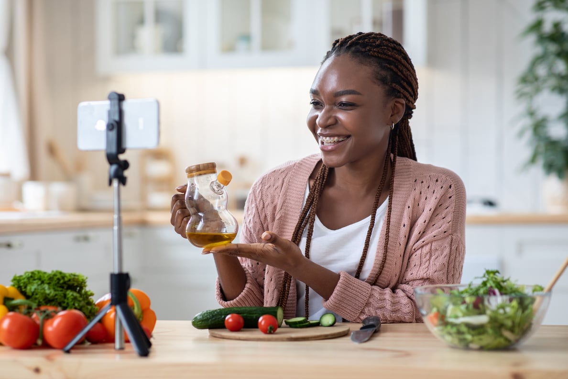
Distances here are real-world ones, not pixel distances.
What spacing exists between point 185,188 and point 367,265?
0.57m

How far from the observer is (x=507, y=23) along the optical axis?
156 inches

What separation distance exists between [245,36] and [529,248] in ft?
6.29

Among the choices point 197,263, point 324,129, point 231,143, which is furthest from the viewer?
point 231,143

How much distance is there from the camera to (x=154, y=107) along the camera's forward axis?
1.12 metres

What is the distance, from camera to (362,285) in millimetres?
1579

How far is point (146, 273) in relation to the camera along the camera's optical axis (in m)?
3.64

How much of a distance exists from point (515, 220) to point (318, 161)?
1787mm

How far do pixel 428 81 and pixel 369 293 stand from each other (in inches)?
106

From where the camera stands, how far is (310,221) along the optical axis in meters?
1.83

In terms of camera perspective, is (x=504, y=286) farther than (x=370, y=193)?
No

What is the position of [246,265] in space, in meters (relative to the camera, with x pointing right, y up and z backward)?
(-0.10, -0.20, -1.81)

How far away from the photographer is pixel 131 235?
11.6ft

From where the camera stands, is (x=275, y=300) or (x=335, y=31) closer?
(x=275, y=300)

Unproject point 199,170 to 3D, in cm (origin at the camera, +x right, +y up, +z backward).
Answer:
(-16, 4, -132)

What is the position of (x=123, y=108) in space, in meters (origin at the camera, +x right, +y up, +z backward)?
(-0.27, 0.13, -1.14)

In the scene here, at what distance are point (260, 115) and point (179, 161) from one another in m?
0.58

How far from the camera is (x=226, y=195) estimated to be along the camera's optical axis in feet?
4.45

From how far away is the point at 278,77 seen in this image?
4.19 metres

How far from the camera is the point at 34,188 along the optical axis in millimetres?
3672

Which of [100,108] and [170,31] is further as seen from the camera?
[170,31]

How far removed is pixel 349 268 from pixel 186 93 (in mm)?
2715

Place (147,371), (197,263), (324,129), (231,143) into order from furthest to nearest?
(231,143) → (197,263) → (324,129) → (147,371)
